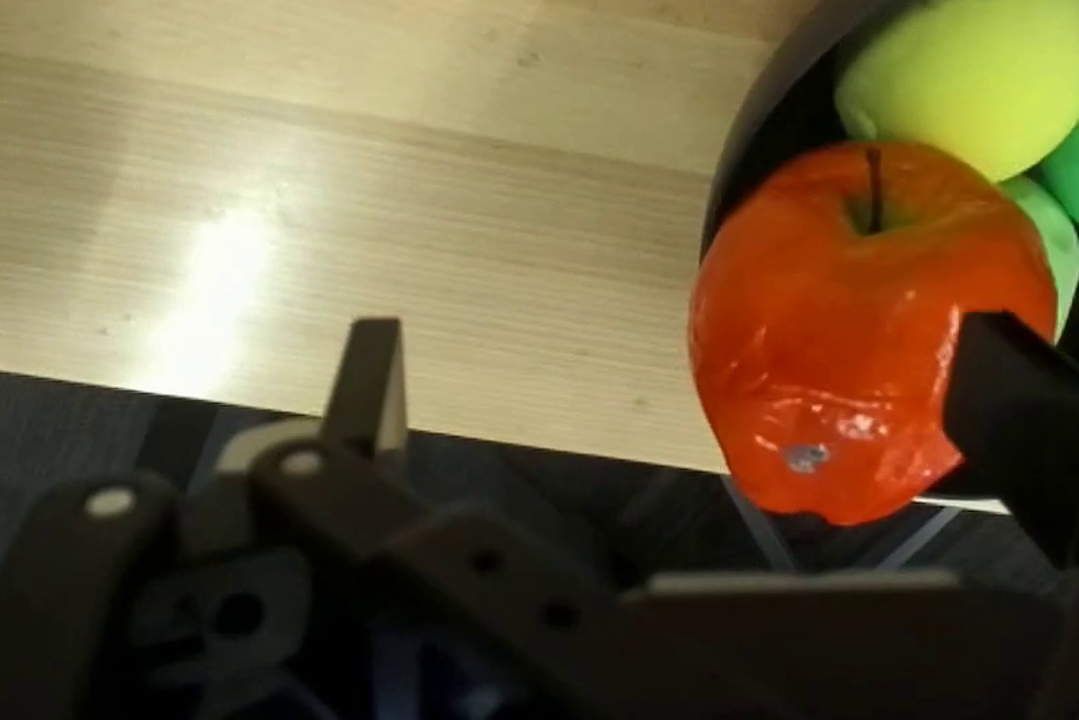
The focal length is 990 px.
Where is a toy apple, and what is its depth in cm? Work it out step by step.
Pixel: (878, 243)
Edges: (737, 482), (969, 168)
Size in pixels = sqrt((969 - 737)**2 + (482 - 168)**2) = 390 px
True size ~ 8.5 cm
Distance from the camera = focal length * true size / size in pixels = 990 * 8.5 / 390 = 21.6 cm
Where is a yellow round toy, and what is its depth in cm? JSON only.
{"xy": [967, 81], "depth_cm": 22.6}
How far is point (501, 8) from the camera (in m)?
0.274
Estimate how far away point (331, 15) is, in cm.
27.6
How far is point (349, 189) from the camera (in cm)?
30.9
